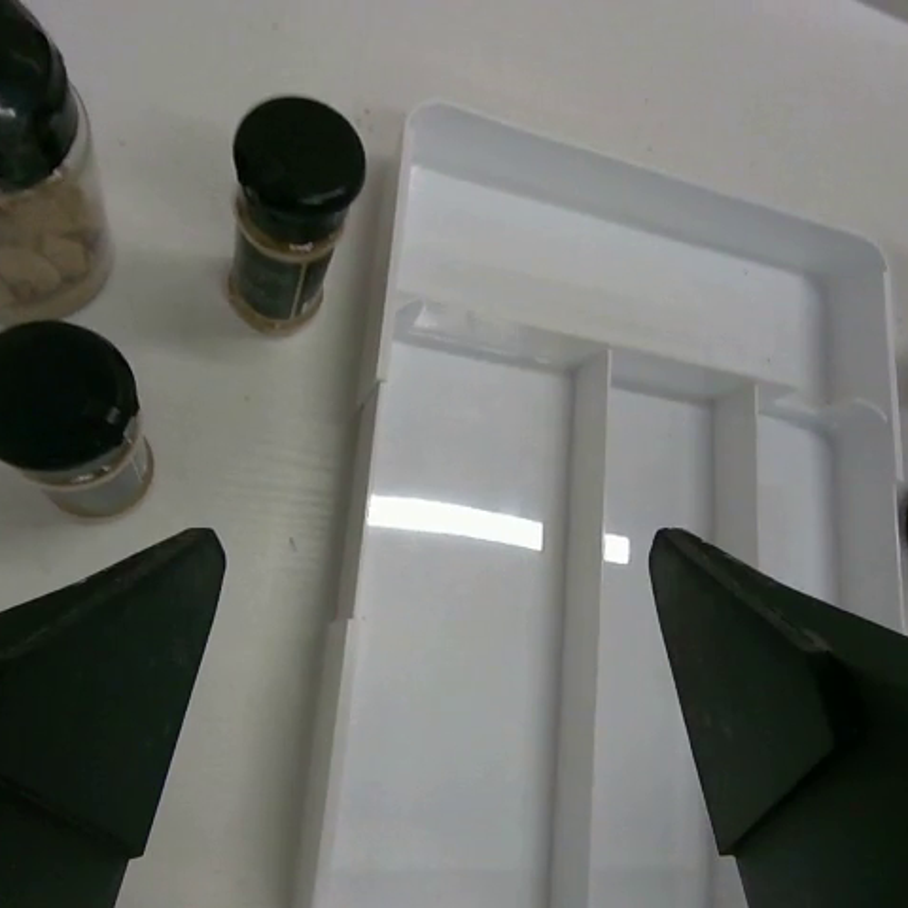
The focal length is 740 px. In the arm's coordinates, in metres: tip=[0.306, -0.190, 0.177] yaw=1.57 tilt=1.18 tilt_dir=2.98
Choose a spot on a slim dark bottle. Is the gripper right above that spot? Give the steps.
Slim dark bottle: pixel (301, 156)
Where the gripper would land: (304, 608)
Gap right in the image ≈ -0.024 m
Gap up in the image ≈ 0.128 m
Image right, in the arm's axes = (cos(yaw), sin(yaw)) = (cos(1.57), sin(1.57)) = (0.001, 1.000)
Image up, in the arm's axes = (-sin(yaw), cos(yaw)) = (-1.000, 0.001)
Move = gap right · image right + gap up · image up = -0.024 · (0.001, 1.000) + 0.128 · (-1.000, 0.001) = (-0.128, -0.024) m
Goal = tip + move = (0.306, -0.190) + (-0.128, -0.024) = (0.178, -0.214) m
Distance to move = √((-0.128)² + (-0.024)²) = 0.130 m
Lined up (within 0.02 m)? 0.130 ≥ 0.02, so no
